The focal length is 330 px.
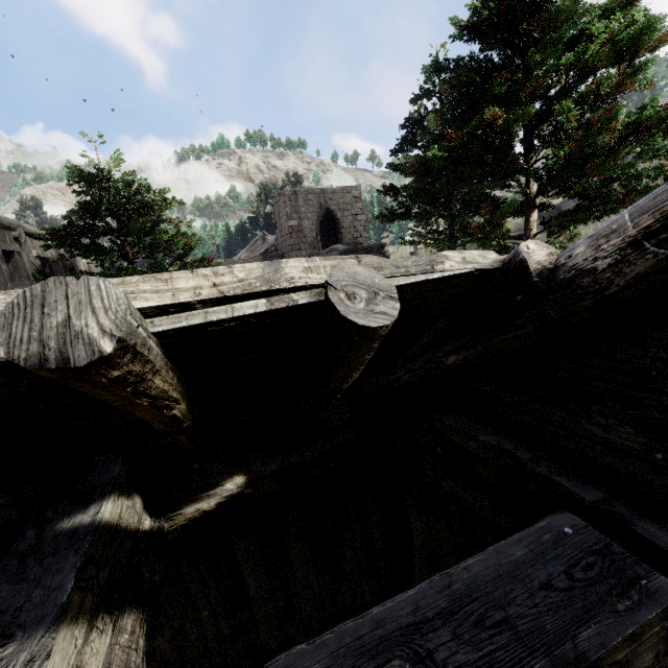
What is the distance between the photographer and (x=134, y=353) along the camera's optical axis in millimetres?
917

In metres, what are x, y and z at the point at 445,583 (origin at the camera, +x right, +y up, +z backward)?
(0.38, -0.86, -1.15)

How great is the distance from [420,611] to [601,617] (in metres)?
0.53

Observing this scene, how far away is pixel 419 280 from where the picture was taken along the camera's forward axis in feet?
4.57

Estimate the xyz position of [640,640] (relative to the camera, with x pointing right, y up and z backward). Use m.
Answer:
(0.90, -0.90, -0.99)

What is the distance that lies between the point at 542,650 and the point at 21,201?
72.1 m

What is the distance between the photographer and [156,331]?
1.04m

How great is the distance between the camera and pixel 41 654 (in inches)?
45.5

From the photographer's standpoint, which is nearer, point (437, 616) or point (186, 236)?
point (437, 616)

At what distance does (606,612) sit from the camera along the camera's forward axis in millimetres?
1018

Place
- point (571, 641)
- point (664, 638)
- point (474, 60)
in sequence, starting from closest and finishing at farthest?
point (571, 641), point (664, 638), point (474, 60)

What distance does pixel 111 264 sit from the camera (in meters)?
9.62

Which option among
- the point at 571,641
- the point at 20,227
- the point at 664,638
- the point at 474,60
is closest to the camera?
the point at 571,641

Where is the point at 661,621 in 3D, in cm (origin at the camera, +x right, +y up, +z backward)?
(100, -88, -102)

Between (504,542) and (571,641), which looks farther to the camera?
(504,542)

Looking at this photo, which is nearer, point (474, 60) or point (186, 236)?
point (474, 60)

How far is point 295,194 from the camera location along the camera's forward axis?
76.2ft

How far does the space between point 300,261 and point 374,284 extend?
0.29m

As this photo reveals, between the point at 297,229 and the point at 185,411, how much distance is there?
23.4 m

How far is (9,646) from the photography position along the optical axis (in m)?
1.18

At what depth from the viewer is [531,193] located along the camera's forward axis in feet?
24.5

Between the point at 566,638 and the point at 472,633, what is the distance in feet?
0.85

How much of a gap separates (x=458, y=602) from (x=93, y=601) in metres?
1.62
